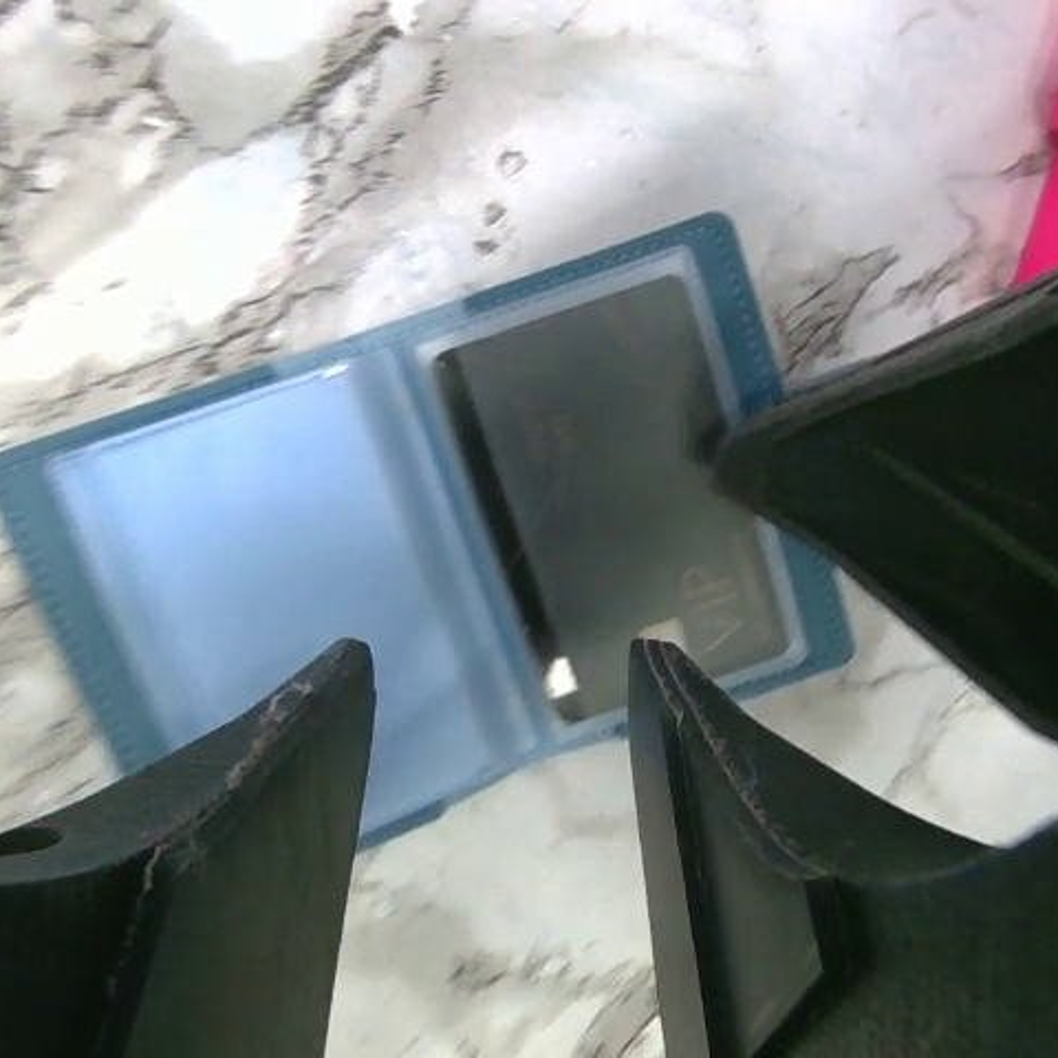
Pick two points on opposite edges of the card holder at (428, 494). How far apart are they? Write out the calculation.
True size ≈ 9.8 cm
Edges: (354, 341), (498, 774)
Size in the image = √((498 - 354)² + (774 - 341)²) = 456 px
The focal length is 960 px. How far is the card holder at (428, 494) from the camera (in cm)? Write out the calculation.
Depth = focal length × true size / size in the image = 960 × 9.8 / 456 = 20.6 cm
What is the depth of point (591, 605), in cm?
20.5
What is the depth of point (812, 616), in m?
0.209
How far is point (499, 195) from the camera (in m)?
0.207
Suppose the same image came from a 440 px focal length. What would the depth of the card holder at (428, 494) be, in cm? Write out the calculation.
Depth = focal length × true size / size in the image = 440 × 9.8 / 456 = 9.5 cm
